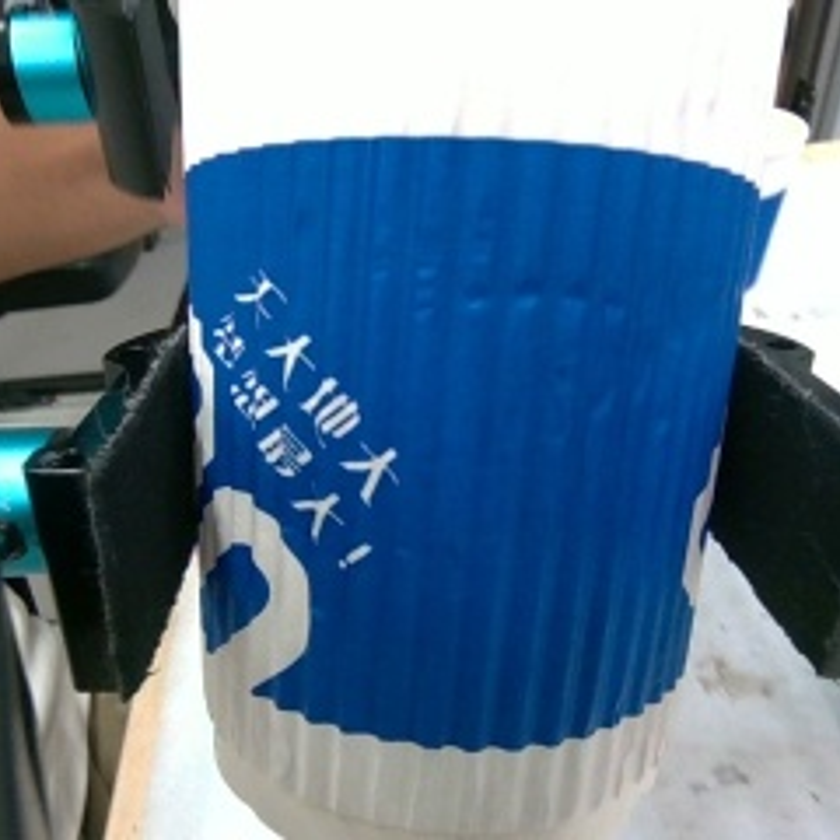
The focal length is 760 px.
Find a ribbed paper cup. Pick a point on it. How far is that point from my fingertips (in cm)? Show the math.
Where the fingertips would meet: pixel (448, 463), depth ≈ 11.2 cm
Ribbed paper cup: pixel (474, 166), depth ≈ 6.5 cm
Ahead = object depth − fingertip depth = 6.5 − 11.2 = -4.7 cm
Right of the fingertips ≈ -0.2 cm
Down from the fingertips ≈ -2.8 cm
Distance = √(ahead² + right² + down²) = √((-4.7)² + (-0.2)² + (-2.8)²) = 5.5 cm
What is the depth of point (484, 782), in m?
0.079
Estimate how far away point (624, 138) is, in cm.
6.6
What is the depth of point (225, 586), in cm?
8.6
